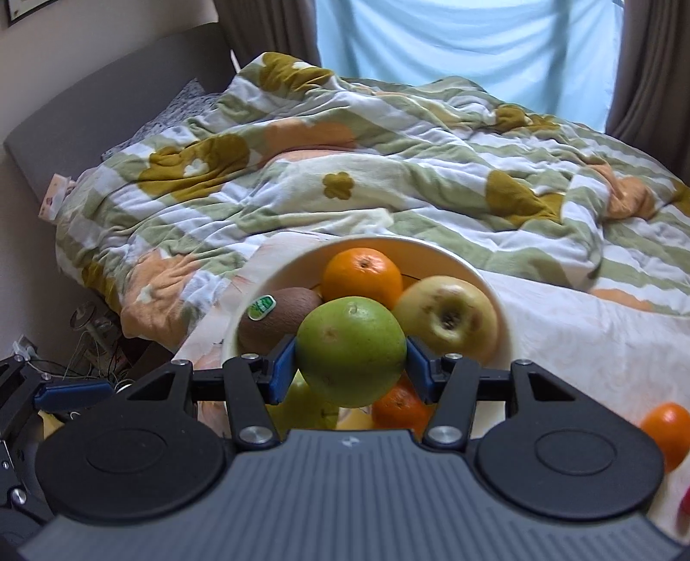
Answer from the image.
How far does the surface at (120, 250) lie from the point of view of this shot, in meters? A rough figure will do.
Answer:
Roughly 0.63 meters.
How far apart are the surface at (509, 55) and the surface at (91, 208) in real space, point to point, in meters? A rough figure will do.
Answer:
Roughly 1.51 meters.
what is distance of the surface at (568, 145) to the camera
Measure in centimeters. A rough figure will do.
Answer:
Roughly 72 centimeters.
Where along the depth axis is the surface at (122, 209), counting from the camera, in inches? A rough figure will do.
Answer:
Roughly 25 inches.
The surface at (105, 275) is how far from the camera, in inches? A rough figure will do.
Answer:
Roughly 25 inches.
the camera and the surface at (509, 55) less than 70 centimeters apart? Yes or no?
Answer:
No.
